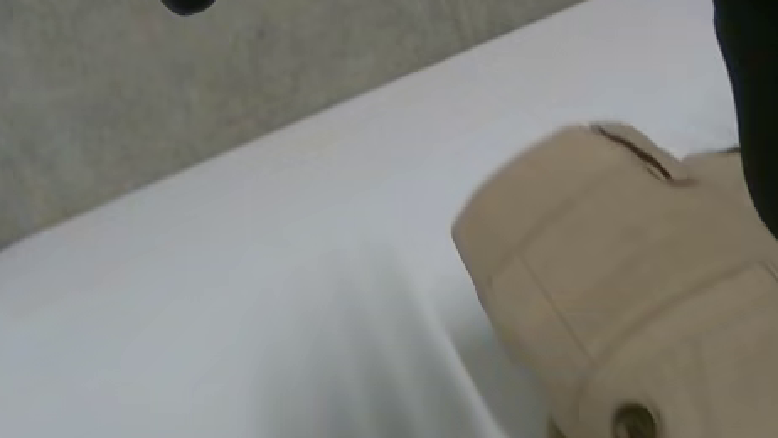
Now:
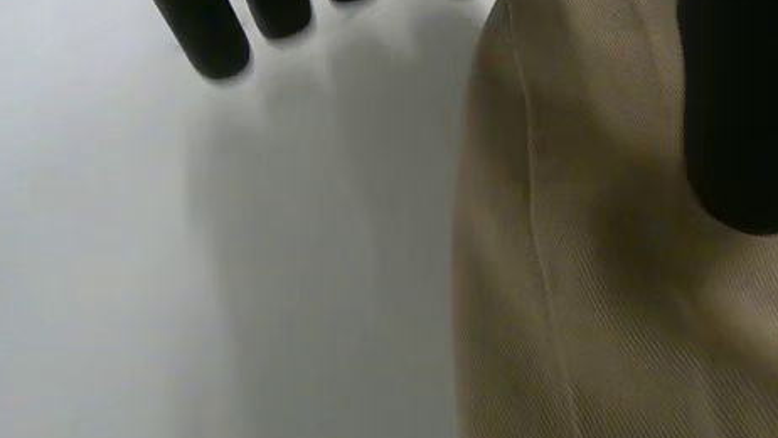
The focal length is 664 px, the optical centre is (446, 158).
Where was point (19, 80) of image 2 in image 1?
out of view
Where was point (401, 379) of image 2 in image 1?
out of view
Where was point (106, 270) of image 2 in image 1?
out of view
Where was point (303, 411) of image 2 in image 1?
out of view
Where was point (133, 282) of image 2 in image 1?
out of view
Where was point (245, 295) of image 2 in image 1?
out of view
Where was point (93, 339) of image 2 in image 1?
out of view
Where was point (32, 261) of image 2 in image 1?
out of view
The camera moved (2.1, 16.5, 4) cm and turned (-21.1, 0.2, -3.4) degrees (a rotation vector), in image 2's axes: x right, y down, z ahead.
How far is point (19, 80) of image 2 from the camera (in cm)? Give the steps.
In image 1: out of view, so can't triangulate
Depth ≈ 31.3 cm
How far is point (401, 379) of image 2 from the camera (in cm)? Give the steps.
In image 1: out of view, so can't triangulate
Depth ≈ 20.0 cm
